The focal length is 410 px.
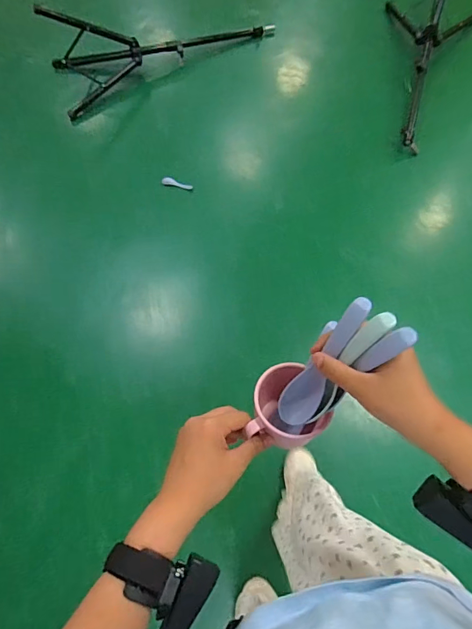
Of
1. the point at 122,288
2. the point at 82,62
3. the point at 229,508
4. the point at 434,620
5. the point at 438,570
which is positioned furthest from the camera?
the point at 82,62

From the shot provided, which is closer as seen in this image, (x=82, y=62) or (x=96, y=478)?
(x=96, y=478)

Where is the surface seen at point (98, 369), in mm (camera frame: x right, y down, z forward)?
(-523, 207, 1565)

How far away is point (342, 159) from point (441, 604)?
5.761 ft

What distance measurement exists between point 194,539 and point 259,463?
291 millimetres

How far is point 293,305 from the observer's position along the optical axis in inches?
62.65

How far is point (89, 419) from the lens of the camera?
147.0 centimetres

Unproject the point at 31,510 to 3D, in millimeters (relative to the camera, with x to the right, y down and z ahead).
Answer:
(-661, 635, 1334)

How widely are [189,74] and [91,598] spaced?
2.66 metres

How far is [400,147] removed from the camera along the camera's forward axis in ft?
6.09

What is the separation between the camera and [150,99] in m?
2.18

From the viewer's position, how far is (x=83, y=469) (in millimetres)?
1372

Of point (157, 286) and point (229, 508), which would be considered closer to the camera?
point (229, 508)

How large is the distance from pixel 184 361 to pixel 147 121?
1.36 metres

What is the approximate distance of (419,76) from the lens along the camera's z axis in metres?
2.18

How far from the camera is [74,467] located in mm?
1381

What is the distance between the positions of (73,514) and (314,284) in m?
1.15

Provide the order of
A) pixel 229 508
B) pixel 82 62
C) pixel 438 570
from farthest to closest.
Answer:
pixel 82 62 > pixel 229 508 > pixel 438 570

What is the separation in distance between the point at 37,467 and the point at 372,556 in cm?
123.2

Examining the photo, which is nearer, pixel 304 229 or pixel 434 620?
pixel 434 620

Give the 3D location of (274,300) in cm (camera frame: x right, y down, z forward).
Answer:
(15.1, -5.6, 161.8)

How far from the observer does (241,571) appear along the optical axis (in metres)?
1.20

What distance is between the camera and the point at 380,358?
344mm
